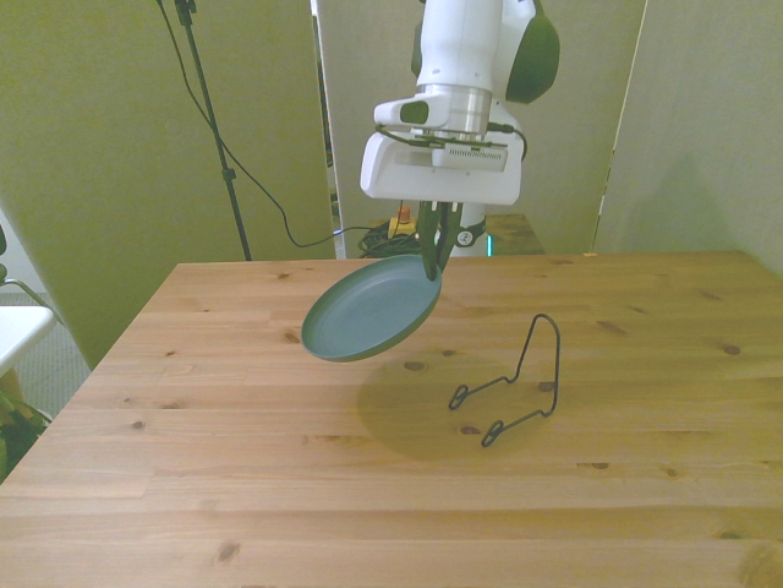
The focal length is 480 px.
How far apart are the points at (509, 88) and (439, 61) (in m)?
0.13
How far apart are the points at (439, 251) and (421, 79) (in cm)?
19.8
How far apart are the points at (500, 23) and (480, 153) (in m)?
0.13
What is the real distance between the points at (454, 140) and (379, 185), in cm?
10.3
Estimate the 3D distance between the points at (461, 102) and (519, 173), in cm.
12.6
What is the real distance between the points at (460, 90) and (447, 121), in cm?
3.5
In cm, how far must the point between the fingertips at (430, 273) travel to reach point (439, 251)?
3.4
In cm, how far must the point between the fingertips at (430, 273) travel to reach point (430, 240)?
4.8
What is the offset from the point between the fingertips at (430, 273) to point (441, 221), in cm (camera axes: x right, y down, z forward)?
1.1, -6.3, -3.0
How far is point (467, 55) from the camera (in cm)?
50.4
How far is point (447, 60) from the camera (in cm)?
50.9
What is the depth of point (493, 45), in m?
0.51
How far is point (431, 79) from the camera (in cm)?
51.9
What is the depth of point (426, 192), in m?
0.56
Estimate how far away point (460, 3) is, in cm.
48.9
